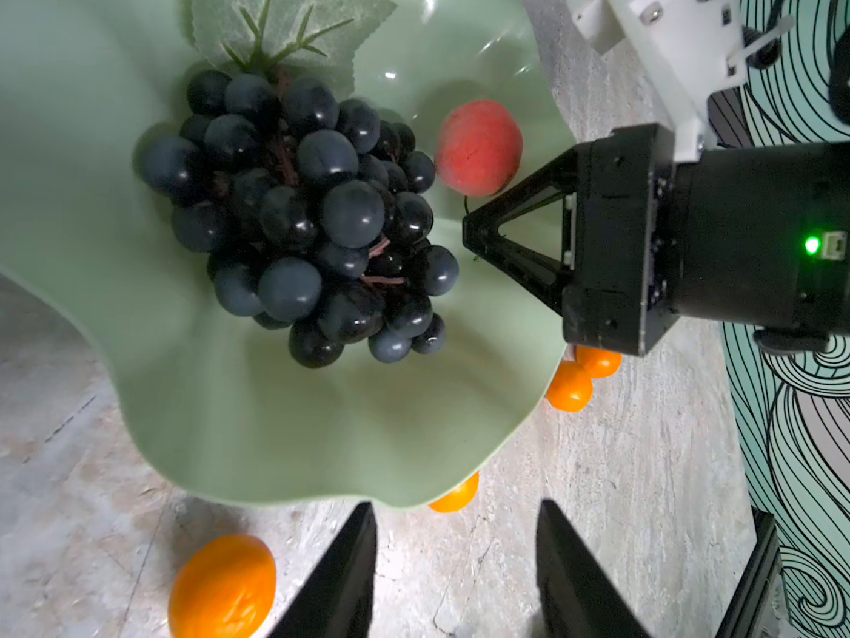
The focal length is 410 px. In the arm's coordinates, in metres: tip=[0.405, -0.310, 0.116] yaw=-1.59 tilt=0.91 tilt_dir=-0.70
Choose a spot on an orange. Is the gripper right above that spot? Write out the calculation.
Orange: at (222, 587)
Where the gripper would land: (363, 481)
Error right in the picture ≈ -0.029 m
Error up in the picture ≈ -0.032 m
Picture right, in the arm's axes = (cos(yaw), sin(yaw)) = (cos(-1.59), sin(-1.59)) = (-0.019, -1.000)
Picture up, in the arm's axes = (-sin(yaw), cos(yaw)) = (1.000, -0.019)
Move = error right × picture right + error up × picture up = -0.029 × (-0.019, -1.000) + (-0.032) × (1.000, -0.019) = (-0.031, 0.030) m
New position = tip + move = (0.405, -0.310) + (-0.031, 0.030) = (0.374, -0.280) m
Length of the move = √((-0.031)² + 0.030²) = 0.043 m
Lined up (within 0.02 m)? 0.043 ≥ 0.02, so no
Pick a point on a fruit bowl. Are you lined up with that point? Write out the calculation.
Fruit bowl: at (40, 174)
Where the gripper would land: (363, 481)
Error right in the picture ≈ -0.082 m
Error up in the picture ≈ 0.074 m
Picture right, in the arm's axes = (cos(yaw), sin(yaw)) = (cos(-1.59), sin(-1.59)) = (-0.019, -1.000)
Picture up, in the arm's axes = (-sin(yaw), cos(yaw)) = (1.000, -0.019)
Move = error right × picture right + error up × picture up = -0.082 × (-0.019, -1.000) + 0.074 × (1.000, -0.019) = (0.076, 0.081) m
New position = tip + move = (0.405, -0.310) + (0.076, 0.081) = (0.481, -0.229) m
Length of the move = √(0.076² + 0.081²) = 0.111 m
Lined up (within 0.02 m)? 0.111 ≥ 0.02, so no
